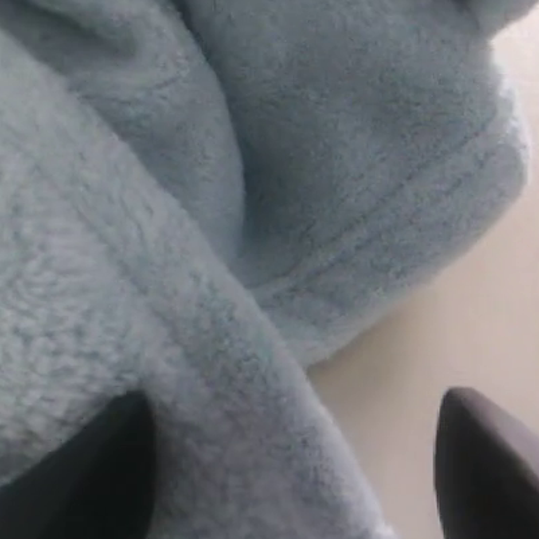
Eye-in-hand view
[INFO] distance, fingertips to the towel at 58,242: 0.058 m.
